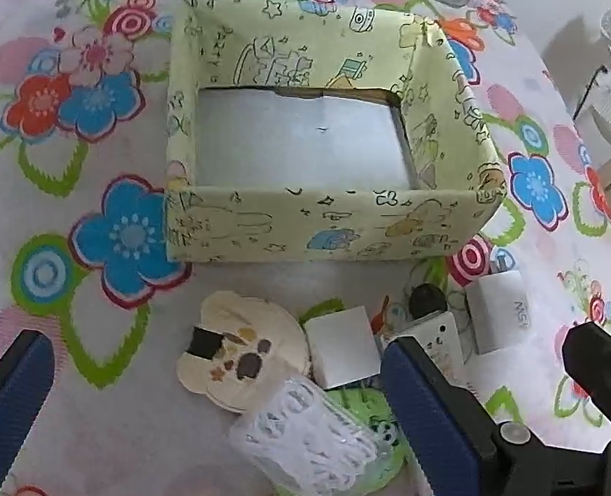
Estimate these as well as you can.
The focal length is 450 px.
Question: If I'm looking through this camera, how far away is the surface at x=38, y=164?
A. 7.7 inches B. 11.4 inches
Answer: B

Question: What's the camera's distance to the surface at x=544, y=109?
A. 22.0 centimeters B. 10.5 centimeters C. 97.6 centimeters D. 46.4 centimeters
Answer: D

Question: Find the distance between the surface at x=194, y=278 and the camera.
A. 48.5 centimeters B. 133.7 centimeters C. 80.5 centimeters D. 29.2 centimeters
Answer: D

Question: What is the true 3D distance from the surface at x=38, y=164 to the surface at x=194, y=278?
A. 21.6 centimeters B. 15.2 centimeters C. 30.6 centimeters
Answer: B

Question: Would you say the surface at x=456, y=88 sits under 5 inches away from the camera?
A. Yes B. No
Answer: B

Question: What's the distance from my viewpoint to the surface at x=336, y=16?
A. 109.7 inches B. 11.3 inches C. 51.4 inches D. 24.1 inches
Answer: B

